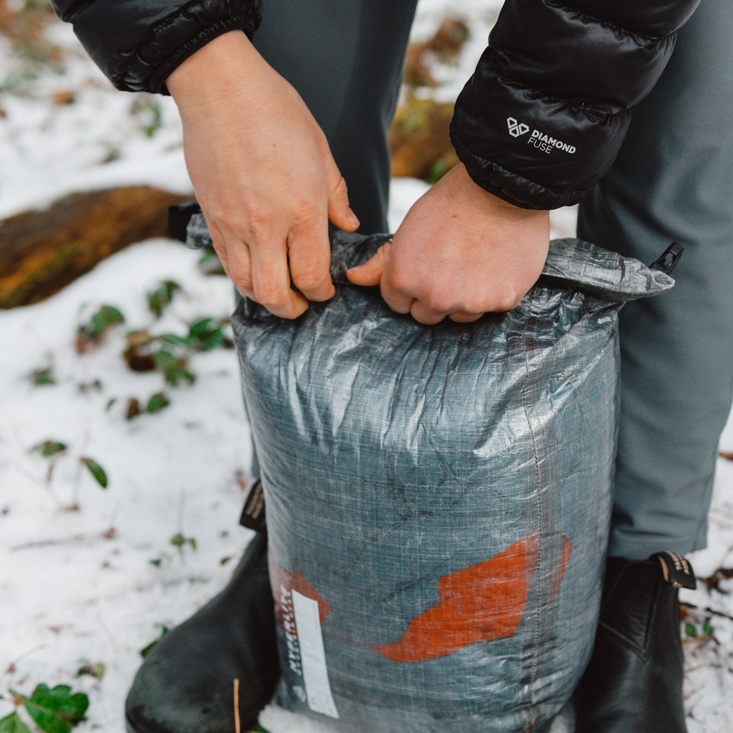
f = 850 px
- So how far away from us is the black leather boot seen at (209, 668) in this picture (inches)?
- About 27.5 inches
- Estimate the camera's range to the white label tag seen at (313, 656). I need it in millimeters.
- About 654 millimeters
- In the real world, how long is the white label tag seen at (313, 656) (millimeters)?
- About 98 millimeters
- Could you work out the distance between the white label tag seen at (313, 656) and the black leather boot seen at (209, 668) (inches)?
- About 4.1 inches
